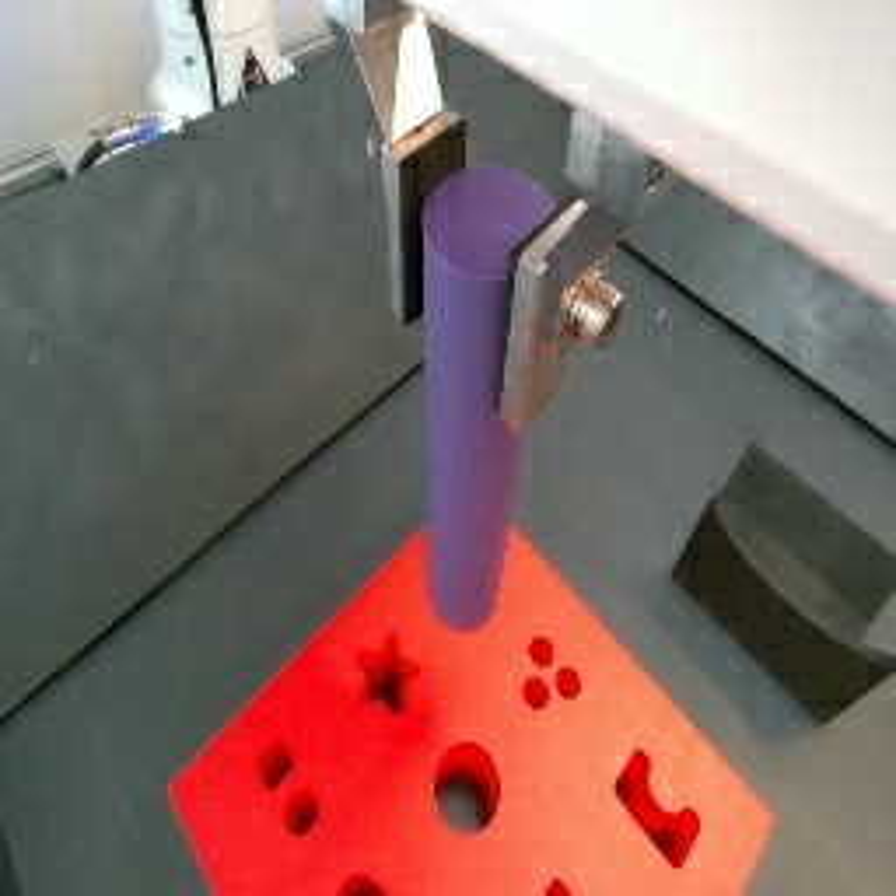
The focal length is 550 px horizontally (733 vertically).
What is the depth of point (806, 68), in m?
0.062
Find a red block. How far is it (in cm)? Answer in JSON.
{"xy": [355, 754], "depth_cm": 29.3}
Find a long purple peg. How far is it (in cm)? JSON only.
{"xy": [474, 390], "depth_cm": 15.0}
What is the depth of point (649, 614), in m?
0.392
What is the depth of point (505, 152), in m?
0.557
